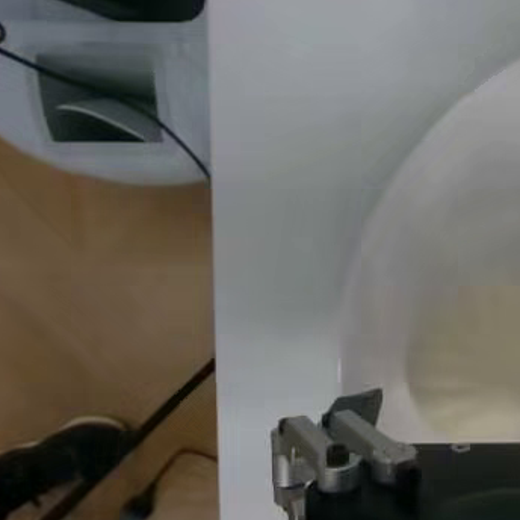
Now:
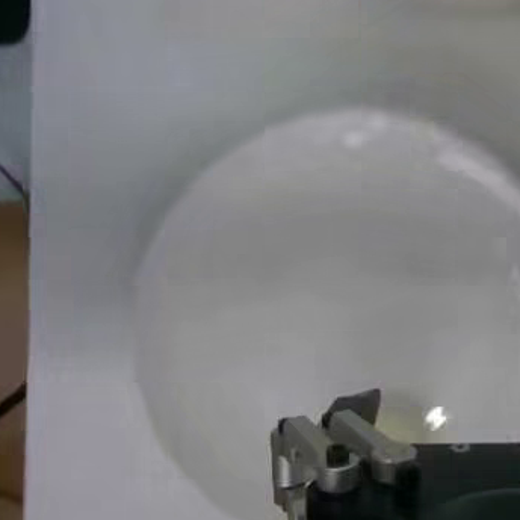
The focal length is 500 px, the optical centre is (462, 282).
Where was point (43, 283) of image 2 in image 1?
[229, 294]
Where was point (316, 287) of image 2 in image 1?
out of view
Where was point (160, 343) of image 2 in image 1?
[375, 380]
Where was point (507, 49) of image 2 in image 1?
out of view
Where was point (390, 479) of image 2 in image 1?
on the gripper
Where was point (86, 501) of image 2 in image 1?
out of view
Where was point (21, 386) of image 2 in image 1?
[213, 358]
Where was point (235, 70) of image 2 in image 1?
out of view
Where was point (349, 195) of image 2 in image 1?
out of view
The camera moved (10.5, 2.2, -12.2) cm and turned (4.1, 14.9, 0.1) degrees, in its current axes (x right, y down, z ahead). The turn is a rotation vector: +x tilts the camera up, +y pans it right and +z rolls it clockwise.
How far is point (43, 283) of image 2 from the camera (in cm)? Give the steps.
In image 1: (229, 294)
Lens distortion: too large to triangulate
Depth by eye ≈ 32.8 cm
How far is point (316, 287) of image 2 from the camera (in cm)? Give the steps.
In image 1: out of view, so can't triangulate
Depth by eye ≈ 37.1 cm
